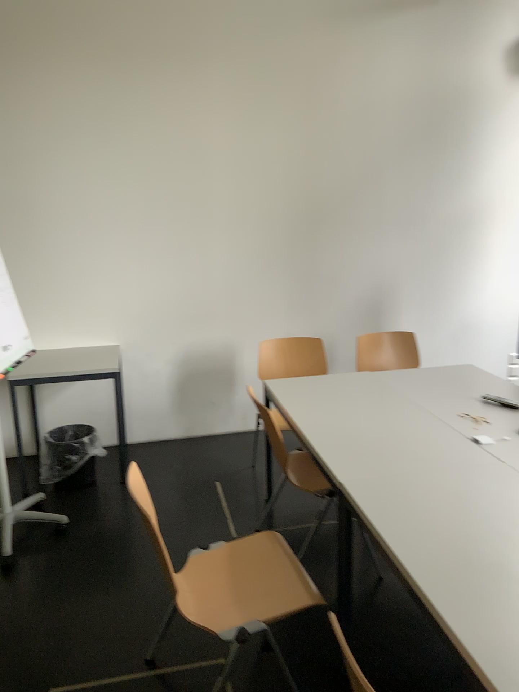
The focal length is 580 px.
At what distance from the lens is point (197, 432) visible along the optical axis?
165 inches

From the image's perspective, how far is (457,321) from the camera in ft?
14.6

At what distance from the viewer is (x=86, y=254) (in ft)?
12.3

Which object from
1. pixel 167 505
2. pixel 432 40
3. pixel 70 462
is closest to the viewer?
pixel 167 505

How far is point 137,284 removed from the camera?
3867 mm

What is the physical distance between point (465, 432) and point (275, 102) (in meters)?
2.57

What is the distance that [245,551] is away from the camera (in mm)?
2018

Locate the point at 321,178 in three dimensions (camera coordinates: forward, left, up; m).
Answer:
(4.00, -0.44, 1.11)

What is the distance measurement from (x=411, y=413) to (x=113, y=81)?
269 cm

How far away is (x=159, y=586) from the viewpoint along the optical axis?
8.27ft

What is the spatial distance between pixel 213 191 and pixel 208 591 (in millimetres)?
2703

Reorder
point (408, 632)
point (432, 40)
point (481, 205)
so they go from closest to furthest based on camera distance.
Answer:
point (408, 632)
point (432, 40)
point (481, 205)

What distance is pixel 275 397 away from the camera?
2.73 metres

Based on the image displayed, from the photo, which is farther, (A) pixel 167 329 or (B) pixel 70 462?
(A) pixel 167 329

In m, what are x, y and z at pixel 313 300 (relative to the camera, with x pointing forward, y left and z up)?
(4.16, -0.40, 0.28)

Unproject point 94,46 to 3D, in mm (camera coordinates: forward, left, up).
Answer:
(3498, 994, 1775)

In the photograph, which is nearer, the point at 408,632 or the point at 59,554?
the point at 408,632

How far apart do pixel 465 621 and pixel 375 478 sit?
2.20 ft

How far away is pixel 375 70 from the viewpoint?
3.92 meters

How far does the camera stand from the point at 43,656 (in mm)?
2117

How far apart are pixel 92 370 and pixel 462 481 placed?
2.38 metres

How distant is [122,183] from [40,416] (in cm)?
164

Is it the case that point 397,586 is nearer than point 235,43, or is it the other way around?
point 397,586
